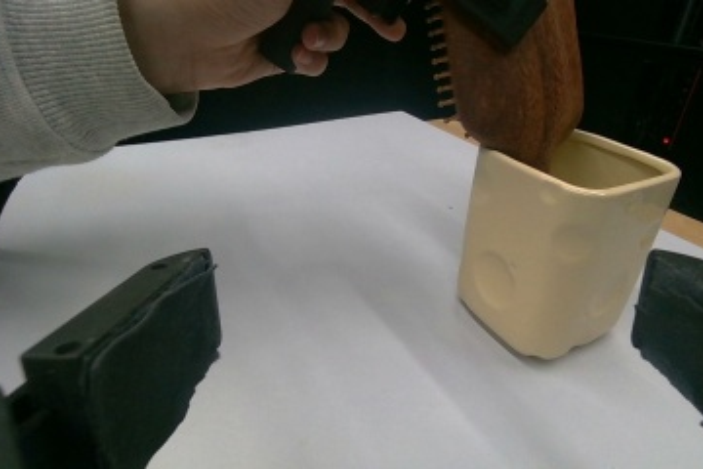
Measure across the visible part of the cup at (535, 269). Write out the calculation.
Real span ~ 13.2 cm
Opposite edges: (505, 343), (591, 135)
Span in pixels = sqrt((591 - 505)**2 + (343 - 135)**2) = 225 px
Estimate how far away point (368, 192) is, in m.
0.422
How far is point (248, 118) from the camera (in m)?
0.670
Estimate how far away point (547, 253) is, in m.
0.201
